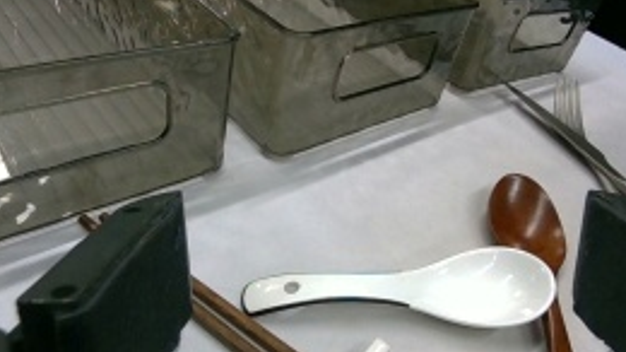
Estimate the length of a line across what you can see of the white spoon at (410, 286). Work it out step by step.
Physical span ≈ 13.6 cm
Endpoints: (246, 286), (554, 286)
Span in the image = 554 - 246 = 308 px
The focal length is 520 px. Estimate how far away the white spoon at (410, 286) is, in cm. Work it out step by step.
Depth = focal length · physical span / span in the image = 520 · 13.6 / 308 = 23.0 cm
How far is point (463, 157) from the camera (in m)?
0.335
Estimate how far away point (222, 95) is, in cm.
24.1
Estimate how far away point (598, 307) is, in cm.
9.0
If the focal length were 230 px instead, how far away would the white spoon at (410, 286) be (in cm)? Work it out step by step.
Depth = focal length · physical span / span in the image = 230 · 13.6 / 308 = 10.2 cm
